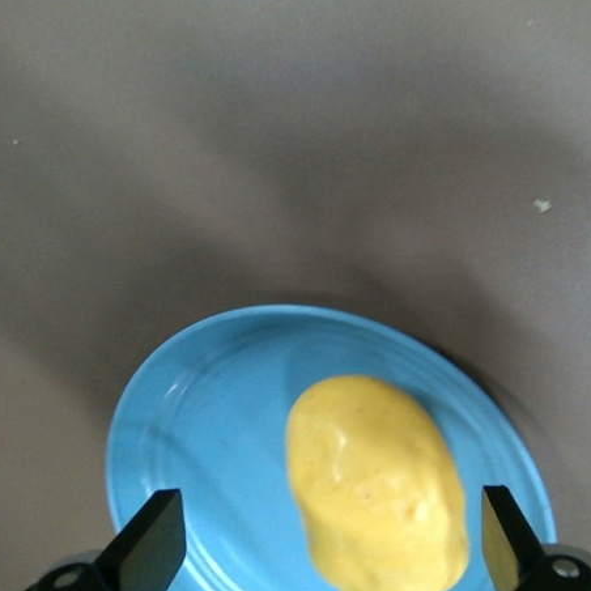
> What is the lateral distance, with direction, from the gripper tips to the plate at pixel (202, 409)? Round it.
0.06 m left
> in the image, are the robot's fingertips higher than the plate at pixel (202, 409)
no
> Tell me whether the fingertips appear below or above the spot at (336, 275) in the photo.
below
